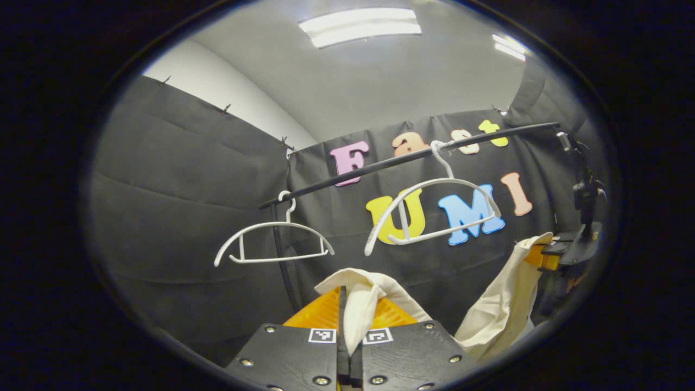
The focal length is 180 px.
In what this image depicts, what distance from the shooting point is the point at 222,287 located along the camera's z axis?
1.673 feet

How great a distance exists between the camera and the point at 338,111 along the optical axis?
2.536m

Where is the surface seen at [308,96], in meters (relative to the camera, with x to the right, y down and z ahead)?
(-0.584, -1.798, 2.229)

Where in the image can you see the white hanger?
(429, 217)

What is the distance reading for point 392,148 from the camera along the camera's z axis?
108.0 centimetres

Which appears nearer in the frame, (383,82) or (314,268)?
(314,268)

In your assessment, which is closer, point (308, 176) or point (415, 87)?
point (308, 176)

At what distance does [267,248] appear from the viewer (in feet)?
2.758

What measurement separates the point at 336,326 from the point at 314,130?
11.095 ft

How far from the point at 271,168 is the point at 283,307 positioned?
1015mm

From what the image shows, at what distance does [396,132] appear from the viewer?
43.59 inches

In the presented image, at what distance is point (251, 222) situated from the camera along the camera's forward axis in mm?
807

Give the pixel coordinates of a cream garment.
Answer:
(499, 304)

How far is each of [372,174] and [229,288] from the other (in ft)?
3.432

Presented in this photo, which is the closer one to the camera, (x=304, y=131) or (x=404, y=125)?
(x=404, y=125)

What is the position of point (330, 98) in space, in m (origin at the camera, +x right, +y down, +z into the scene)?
(-0.246, -1.756, 2.283)

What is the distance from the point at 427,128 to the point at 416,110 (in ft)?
5.820

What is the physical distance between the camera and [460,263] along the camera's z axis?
68.6cm

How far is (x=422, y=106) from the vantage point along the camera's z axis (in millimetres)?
2196
